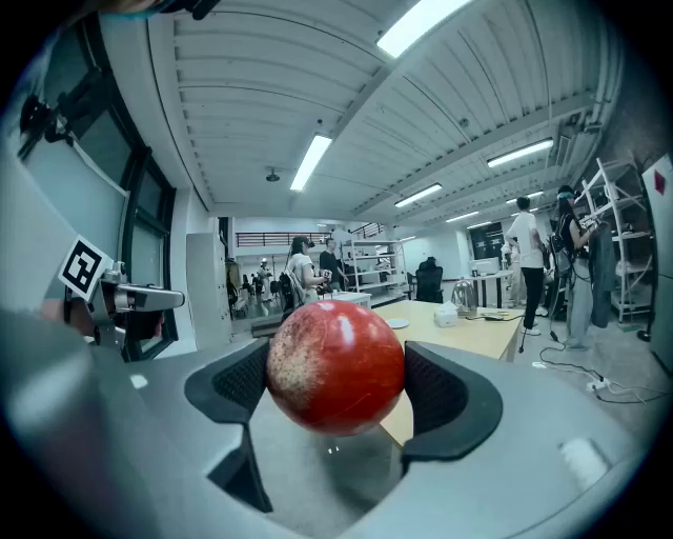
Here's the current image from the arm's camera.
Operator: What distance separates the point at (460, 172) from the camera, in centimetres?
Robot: 261.7 cm.
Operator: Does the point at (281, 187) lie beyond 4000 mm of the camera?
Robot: No.
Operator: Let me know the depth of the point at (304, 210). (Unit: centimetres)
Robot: 399.3 cm.
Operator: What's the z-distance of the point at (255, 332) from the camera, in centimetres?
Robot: 285.4 cm.
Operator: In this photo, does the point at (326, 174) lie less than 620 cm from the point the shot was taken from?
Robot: Yes.
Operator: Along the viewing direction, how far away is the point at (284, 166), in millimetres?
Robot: 2296 mm.
